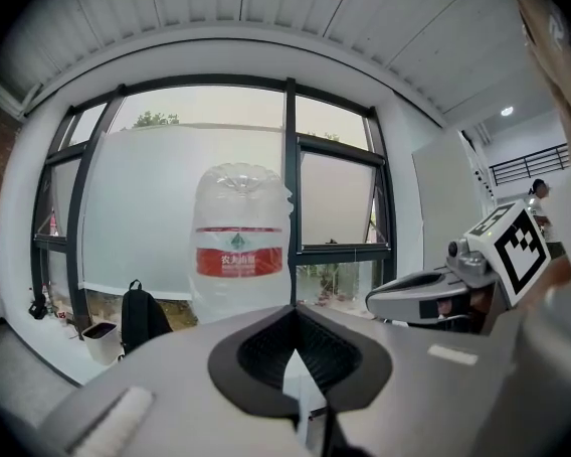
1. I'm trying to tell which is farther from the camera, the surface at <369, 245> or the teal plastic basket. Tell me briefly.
I don't see the teal plastic basket anywhere in the frame.
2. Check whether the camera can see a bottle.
Yep.
